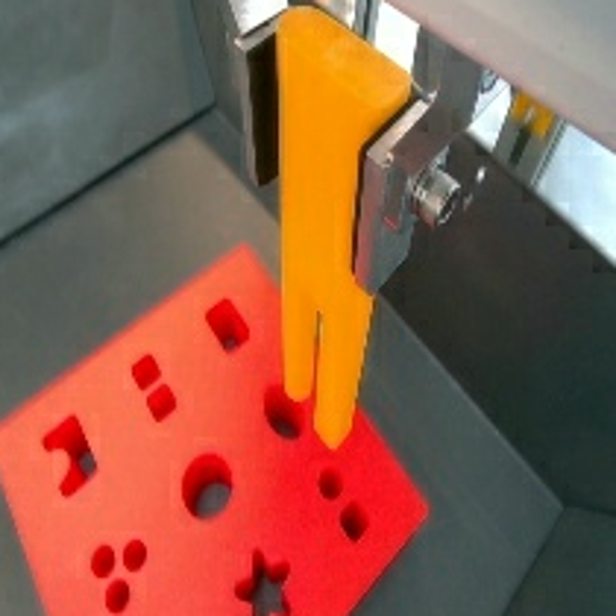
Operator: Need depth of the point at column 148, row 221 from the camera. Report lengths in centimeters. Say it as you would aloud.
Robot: forty-eight centimetres
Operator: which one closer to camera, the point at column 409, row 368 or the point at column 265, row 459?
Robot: the point at column 265, row 459
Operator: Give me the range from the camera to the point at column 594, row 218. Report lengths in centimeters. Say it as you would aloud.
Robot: forty centimetres
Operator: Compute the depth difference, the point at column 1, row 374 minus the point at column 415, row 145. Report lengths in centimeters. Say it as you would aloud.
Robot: twenty-nine centimetres
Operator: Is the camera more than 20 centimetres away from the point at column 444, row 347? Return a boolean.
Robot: true
